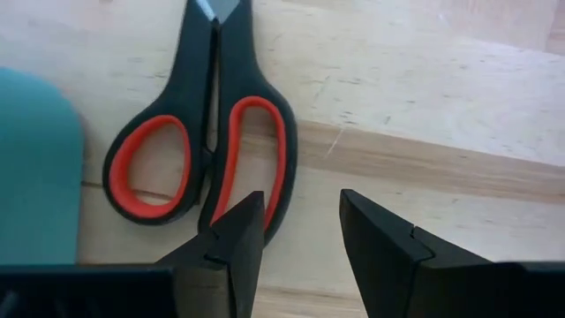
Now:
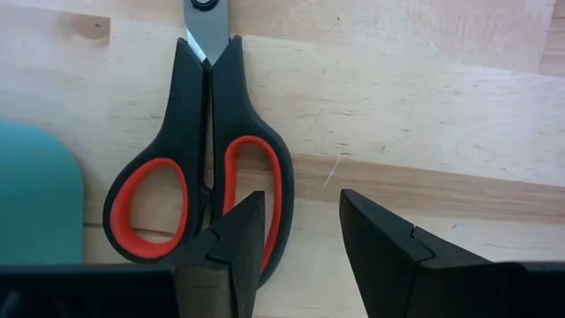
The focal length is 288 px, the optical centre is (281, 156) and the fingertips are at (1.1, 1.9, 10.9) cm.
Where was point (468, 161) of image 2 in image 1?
[472, 136]
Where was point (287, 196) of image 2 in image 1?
[290, 166]
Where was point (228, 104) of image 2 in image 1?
[235, 67]
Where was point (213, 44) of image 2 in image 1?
[222, 4]
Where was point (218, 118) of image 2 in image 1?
[224, 81]
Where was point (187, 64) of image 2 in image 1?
[196, 24]
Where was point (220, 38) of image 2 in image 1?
out of view
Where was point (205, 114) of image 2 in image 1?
[211, 76]
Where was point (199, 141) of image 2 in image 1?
[204, 103]
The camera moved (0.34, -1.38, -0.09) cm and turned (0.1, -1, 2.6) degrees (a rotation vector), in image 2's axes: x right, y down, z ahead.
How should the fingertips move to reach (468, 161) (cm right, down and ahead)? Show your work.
Match in image 1: (472, 136)
Lens distortion: small
With the camera's turn undone = (472, 136) rotated by (-0.1, 1, -2.6) degrees = (478, 127)
Disparity in y = 127 - 161 = -34 px
Pixels from centre = 127 - 156 = -29 px
Depth = (focal length * move down - pixels from centre * move ahead) / disparity = (288 * (-1.38) - (-29) * (-0.09)) / (-34) = (-397.44 - 2.61) / (-34) = -400.05 / (-34) = 11.8 cm
Right of the camera = (x - centre x) * depth / focal length = (468 - 281) * 11.8 / 288 = 7.7 cm
Down from the camera = (y - centre y) * depth / focal length = (161 - 156) * 11.8 / 288 = 0.2 cm
From the fingertips = (right, down, depth) - fingertips = (7.7, 0.2, 11.8) - (1.1, 1.9, 10.9) = (6.6, -1.7, 0.9) cm
Between the fingers? no
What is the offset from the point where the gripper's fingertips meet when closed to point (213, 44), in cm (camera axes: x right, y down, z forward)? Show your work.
Match in image 1: (222, 4)
Lens distortion: small
With the camera's turn undone = (222, 4) rotated by (-0.1, 1, -2.6) degrees = (220, 8)
Disparity in y = 8 - 44 = -36 px
Pixels from centre = 8 - 156 = -148 px
Depth = (focal length * move down - pixels from centre * move ahead) / disparity = (288 * (-1.38) - (-148) * (-0.09)) / (-36) = (-397.44 - 13.32) / (-36) = -410.76 / (-36) = 11.4 cm
Right of the camera = (x - centre x) * depth / focal length = (213 - 281) * 11.4 / 288 = -2.7 cm
Down from the camera = (y - centre y) * depth / focal length = (44 - 156) * 11.4 / 288 = -4.4 cm
From the fingertips = (right, down, depth) - fingertips = (-2.7, -4.4, 11.4) - (1.1, 1.9, 10.9) = (-3.8, -6.3, 0.5) cm
Between the fingers? no
